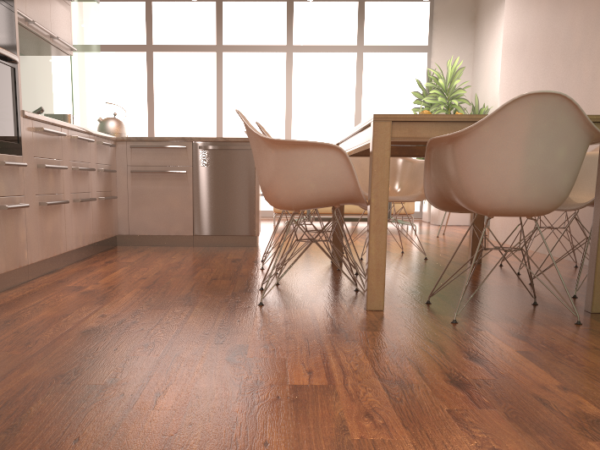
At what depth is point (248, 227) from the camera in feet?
20.7

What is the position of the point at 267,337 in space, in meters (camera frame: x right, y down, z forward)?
(-0.11, 0.39, 2.59)

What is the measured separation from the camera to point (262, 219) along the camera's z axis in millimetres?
11158

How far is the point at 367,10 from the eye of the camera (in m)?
11.3

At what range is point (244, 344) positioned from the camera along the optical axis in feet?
8.11

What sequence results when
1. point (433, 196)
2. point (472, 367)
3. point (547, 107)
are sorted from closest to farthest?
1. point (472, 367)
2. point (547, 107)
3. point (433, 196)

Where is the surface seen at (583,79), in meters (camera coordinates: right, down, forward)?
(1.95, -0.99, 5.50)

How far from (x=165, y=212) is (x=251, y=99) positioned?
5355 mm

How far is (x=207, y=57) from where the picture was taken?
11297 millimetres

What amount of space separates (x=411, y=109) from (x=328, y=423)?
9.84 metres

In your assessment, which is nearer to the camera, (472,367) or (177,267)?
(472,367)

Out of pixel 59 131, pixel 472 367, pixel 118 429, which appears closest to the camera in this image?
pixel 118 429

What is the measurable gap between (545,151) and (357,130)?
1.08m

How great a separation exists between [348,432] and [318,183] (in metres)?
1.80

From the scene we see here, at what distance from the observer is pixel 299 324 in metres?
2.86

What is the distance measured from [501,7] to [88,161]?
6660mm

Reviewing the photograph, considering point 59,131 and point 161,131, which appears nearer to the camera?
point 59,131

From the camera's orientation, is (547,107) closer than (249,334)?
No

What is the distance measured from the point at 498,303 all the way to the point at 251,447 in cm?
223

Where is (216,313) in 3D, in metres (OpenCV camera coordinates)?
(-0.35, 0.36, 3.07)

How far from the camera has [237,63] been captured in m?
11.3

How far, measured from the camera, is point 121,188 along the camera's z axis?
6.27m

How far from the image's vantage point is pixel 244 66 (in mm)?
11320
